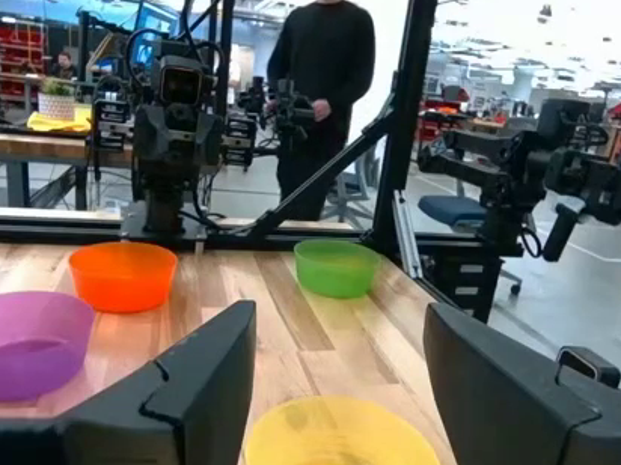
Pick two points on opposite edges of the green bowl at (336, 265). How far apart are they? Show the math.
Real size ≈ 10.5 cm
Opposite edges: (296, 265), (374, 272)
Apparent size = √((374 - 296)² + (272 - 265)²) = 78 px
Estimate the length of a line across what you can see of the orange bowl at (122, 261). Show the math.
Real size ≈ 10.4 cm
Opposite edges: (73, 277), (172, 277)
Apparent size = 172 - 73 = 99 px
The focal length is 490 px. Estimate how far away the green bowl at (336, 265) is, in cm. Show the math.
Distance from the camera = focal length · real size / apparent size = 490 · 10.5 / 78 = 66.0 cm
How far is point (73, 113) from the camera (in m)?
2.067
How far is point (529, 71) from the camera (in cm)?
511.9
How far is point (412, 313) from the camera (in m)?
0.625
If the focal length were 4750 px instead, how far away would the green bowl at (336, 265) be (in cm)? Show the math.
Distance from the camera = focal length · real size / apparent size = 4750 · 10.5 / 78 = 639.4 cm
